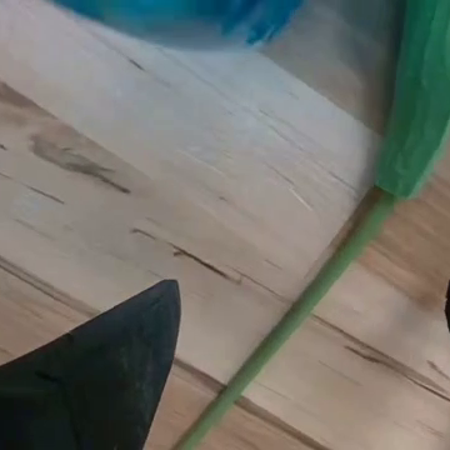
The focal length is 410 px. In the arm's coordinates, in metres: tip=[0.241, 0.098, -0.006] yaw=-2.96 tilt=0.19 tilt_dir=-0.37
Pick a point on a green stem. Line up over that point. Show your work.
Green stem: at (286, 328)
Spot straight below the gripper: (322, 286)
Error right in the image ≈ -0.010 m
Error up in the image ≈ -0.013 m
Image right, in the arm's axes = (cos(yaw), sin(yaw)) = (cos(-2.96), sin(-2.96)) = (-0.984, -0.181)
Image up, in the arm's axes = (-sin(yaw), cos(yaw)) = (0.181, -0.984)
Move = error right × image right + error up × image up = -0.010 × (-0.984, -0.181) + (-0.013) × (0.181, -0.984) = (0.007, 0.015) m
Target = tip + move = (0.241, 0.098) + (0.007, 0.015) = (0.248, 0.113) m
Distance to move = √(0.007² + 0.015²) = 0.017 m
Lined up before moving (within 0.02 m)? 0.017 < 0.02, so yes
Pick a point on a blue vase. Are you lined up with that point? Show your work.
Blue vase: at (174, 19)
Spot straight below the gripper: (322, 286)
Error right in the image ≈ -0.038 m
Error up in the image ≈ 0.070 m
Image right, in the arm's axes = (cos(yaw), sin(yaw)) = (cos(-2.96), sin(-2.96)) = (-0.984, -0.181)
Image up, in the arm's axes = (-sin(yaw), cos(yaw)) = (0.181, -0.984)
Move = error right × image right + error up × image up = -0.038 × (-0.984, -0.181) + 0.070 × (0.181, -0.984) = (0.050, -0.062) m
Target = tip + move = (0.241, 0.098) + (0.050, -0.062) = (0.291, 0.036) m
Distance to move = √(0.050² + (-0.062)²) = 0.080 m
Lined up (within 0.02 m)? 0.080 ≥ 0.02, so no
